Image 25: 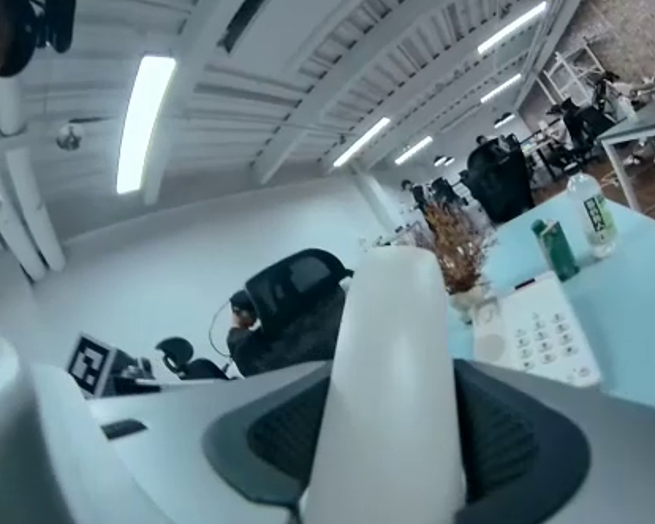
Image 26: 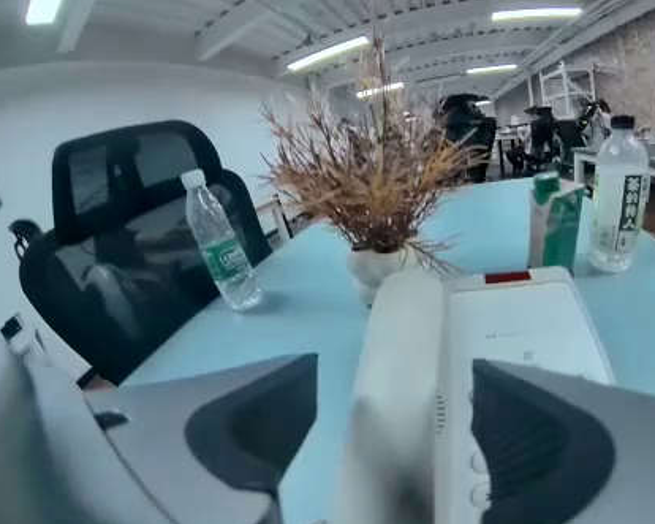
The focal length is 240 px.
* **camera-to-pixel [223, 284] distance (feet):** 1.3
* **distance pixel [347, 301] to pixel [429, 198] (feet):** 0.6
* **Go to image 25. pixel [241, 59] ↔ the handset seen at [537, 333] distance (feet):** 7.4
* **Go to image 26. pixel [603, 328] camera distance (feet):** 0.4
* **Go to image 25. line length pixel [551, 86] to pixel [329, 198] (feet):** 17.2
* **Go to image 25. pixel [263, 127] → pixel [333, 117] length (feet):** 3.9
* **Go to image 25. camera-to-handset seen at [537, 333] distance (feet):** 0.8
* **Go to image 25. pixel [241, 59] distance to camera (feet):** 4.8
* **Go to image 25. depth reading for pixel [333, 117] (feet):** 11.6
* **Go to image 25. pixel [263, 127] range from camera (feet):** 10.0
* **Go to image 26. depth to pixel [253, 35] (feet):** 8.4
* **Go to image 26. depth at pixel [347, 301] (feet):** 1.2
